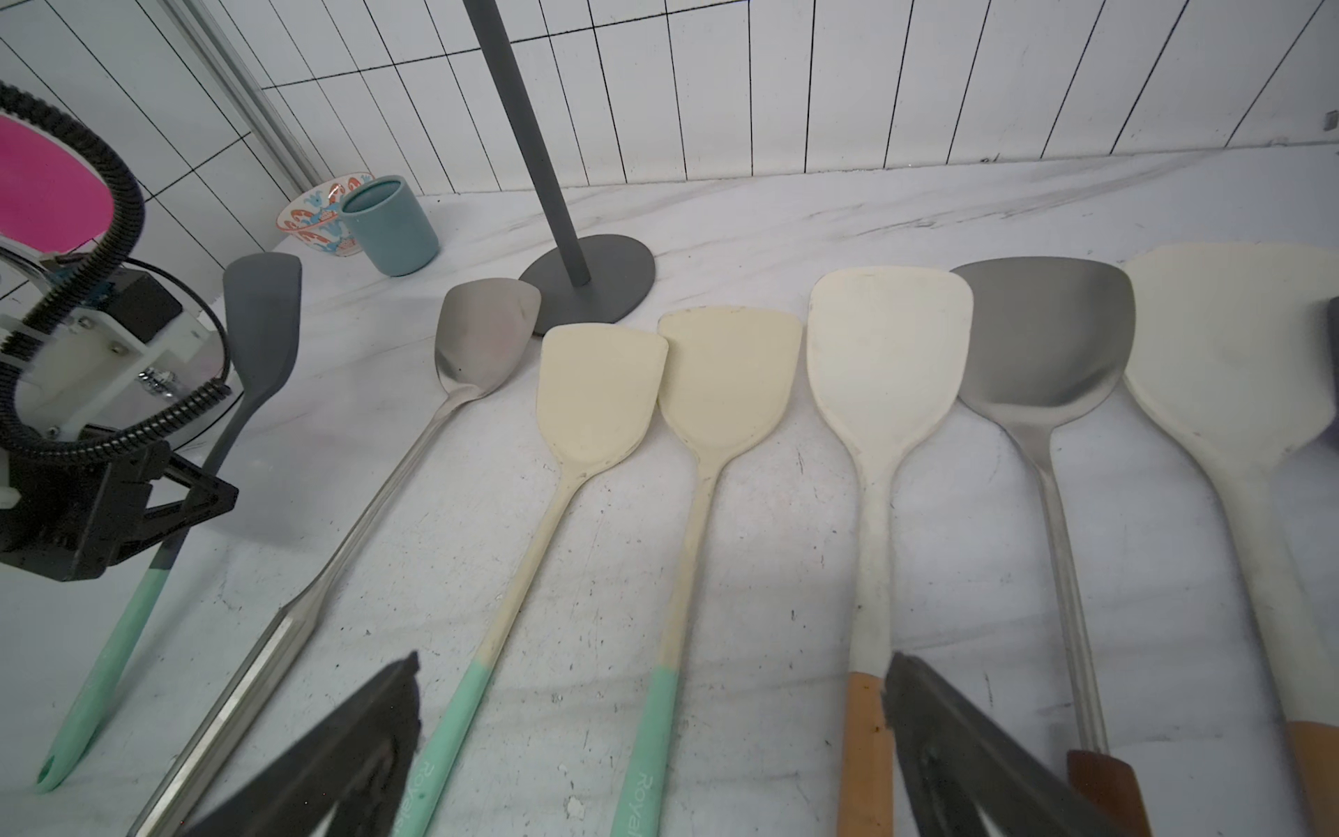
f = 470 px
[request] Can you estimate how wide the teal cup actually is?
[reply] 72 mm or so.
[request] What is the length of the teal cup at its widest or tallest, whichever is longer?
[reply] 103 mm.
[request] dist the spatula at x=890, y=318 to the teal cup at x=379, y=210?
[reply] About 474 mm, straight-line.
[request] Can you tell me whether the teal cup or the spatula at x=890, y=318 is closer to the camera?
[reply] The spatula is the nearer one.
